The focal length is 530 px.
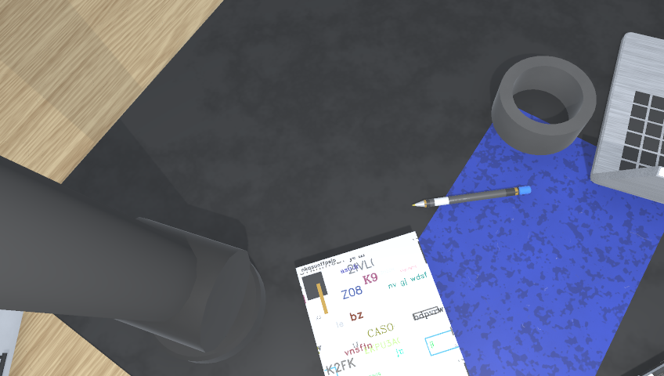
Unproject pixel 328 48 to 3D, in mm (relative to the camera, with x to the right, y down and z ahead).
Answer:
(-5, -184, 694)

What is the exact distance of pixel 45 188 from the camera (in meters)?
0.255

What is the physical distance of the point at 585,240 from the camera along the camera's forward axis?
56.8cm

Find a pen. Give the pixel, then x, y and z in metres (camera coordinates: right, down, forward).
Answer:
(474, 197), at (0.158, 0.010, 0.588)

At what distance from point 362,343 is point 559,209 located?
10.45 inches

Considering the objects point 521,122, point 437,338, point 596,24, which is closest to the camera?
point 437,338

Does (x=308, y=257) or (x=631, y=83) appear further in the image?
(x=631, y=83)

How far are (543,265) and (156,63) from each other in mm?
1500

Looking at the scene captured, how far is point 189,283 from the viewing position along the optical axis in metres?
0.417

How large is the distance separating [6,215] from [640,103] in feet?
2.098

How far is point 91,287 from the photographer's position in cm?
29.4

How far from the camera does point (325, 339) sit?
0.519m

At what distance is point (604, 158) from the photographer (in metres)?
0.590

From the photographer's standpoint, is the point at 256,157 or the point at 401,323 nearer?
the point at 401,323

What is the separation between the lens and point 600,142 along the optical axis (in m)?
0.599

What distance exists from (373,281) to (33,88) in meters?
1.627

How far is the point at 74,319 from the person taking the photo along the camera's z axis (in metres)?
0.579

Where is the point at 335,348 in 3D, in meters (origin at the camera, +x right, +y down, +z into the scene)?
(0.003, 0.157, 0.515)
